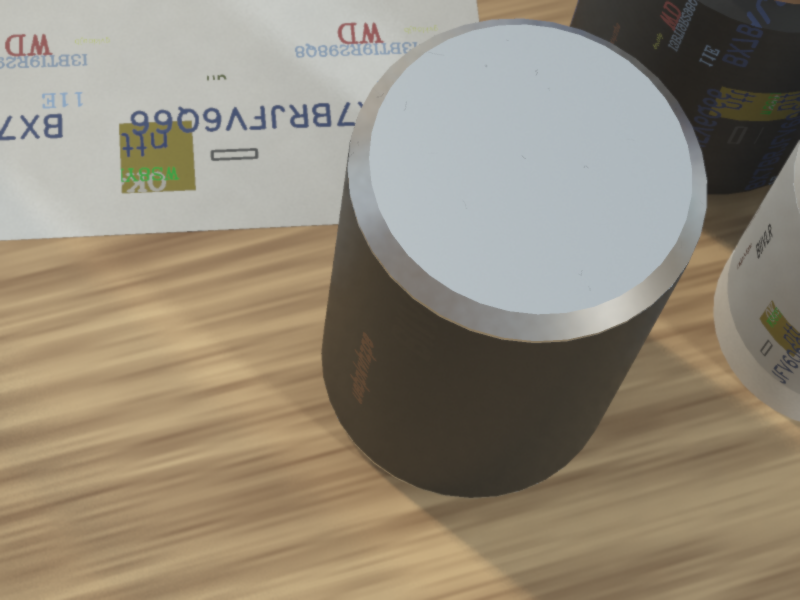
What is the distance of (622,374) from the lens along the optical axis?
0.415m

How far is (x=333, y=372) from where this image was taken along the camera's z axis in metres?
0.446

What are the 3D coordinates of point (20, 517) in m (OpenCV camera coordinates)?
(-0.092, 0.053, 0.449)

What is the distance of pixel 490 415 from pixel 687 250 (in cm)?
6.0

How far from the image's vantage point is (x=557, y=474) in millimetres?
466

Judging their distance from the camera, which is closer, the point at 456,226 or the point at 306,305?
the point at 456,226

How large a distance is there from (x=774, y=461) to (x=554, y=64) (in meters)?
0.141

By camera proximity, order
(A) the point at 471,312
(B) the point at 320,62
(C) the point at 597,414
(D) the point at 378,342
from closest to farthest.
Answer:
(A) the point at 471,312 → (D) the point at 378,342 → (C) the point at 597,414 → (B) the point at 320,62

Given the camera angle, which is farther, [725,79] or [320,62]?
[320,62]

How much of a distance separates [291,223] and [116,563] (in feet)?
0.331

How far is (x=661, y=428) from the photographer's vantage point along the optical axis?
18.62 inches

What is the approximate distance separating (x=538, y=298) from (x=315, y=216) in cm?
13.6

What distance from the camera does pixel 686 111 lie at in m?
0.460

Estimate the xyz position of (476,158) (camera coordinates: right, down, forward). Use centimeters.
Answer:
(1.5, -2.9, 37.4)

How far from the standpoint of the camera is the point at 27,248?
18.78 inches

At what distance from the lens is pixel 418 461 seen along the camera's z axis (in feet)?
1.442

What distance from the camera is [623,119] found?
1.250 feet
